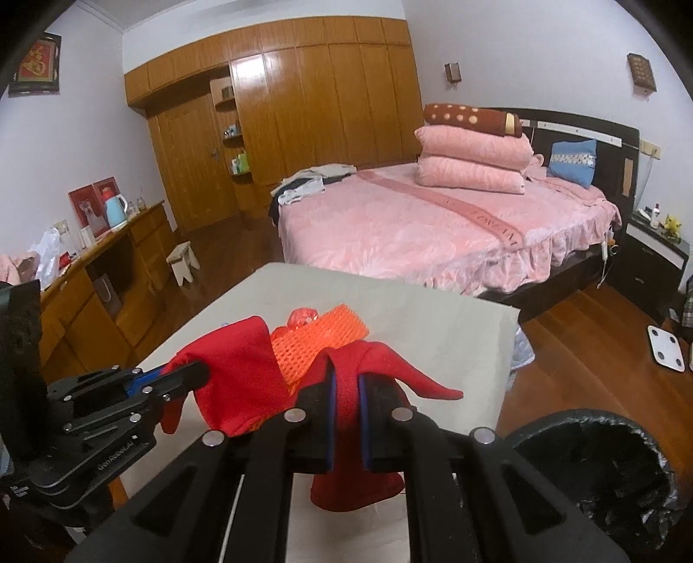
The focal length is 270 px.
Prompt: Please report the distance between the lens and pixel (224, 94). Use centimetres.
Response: About 220.8 cm.

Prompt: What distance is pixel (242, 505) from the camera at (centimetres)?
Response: 4.3 cm.

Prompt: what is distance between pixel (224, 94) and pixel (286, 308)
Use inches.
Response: About 126.7 in apart.

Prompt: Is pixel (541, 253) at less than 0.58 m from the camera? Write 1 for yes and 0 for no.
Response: 0

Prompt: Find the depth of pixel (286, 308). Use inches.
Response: I'd estimate 19.7 in.

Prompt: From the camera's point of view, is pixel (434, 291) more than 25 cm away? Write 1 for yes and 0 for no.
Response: 1

